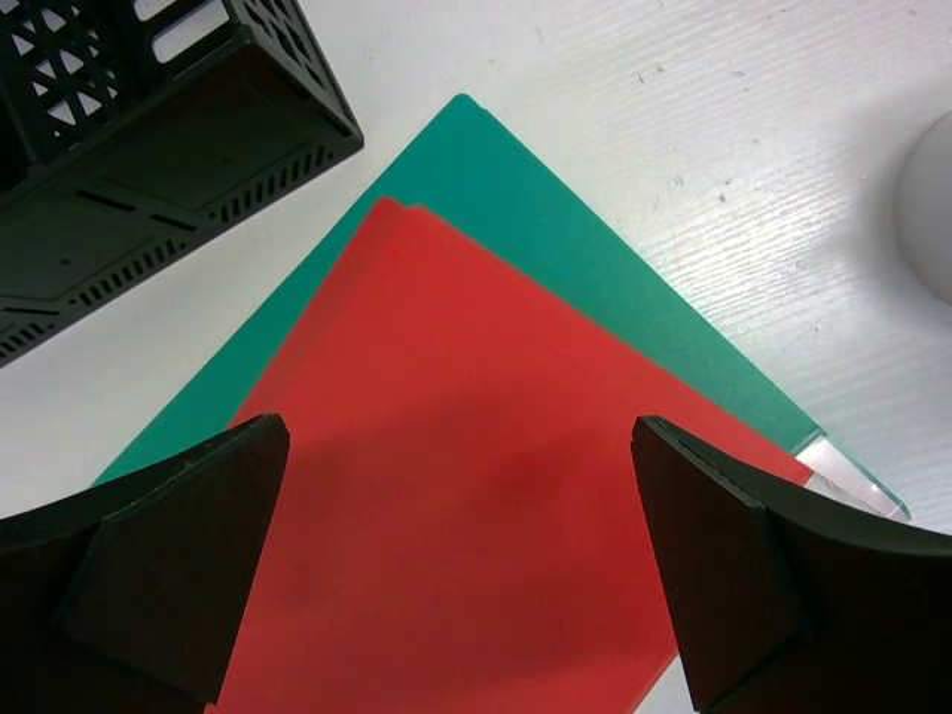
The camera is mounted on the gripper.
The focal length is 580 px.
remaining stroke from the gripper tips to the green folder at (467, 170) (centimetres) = 13.9
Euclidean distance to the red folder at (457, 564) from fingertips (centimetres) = 10.3
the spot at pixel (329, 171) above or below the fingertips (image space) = above
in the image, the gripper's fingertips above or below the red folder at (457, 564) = above
